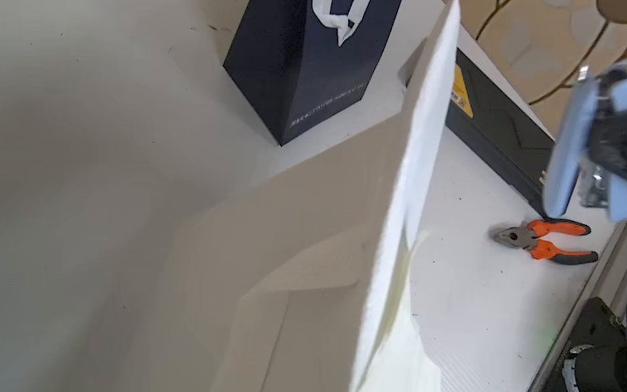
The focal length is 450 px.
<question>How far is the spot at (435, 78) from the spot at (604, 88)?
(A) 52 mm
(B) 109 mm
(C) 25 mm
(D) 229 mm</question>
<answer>(B) 109 mm</answer>
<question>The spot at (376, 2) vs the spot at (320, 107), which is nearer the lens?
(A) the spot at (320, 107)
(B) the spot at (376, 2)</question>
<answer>(B) the spot at (376, 2)</answer>
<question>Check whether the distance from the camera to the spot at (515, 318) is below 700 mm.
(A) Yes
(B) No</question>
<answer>(A) Yes</answer>
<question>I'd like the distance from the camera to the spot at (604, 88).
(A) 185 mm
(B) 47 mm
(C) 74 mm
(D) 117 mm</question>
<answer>(A) 185 mm</answer>
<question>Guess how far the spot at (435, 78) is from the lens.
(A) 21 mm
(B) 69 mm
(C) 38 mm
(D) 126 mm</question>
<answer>(D) 126 mm</answer>
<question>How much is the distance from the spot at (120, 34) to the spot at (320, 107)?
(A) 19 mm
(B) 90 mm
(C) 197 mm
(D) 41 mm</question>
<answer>(C) 197 mm</answer>
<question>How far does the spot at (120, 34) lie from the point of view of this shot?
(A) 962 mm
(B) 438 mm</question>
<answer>(B) 438 mm</answer>
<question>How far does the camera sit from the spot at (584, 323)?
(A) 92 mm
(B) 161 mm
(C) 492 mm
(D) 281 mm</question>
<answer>(C) 492 mm</answer>
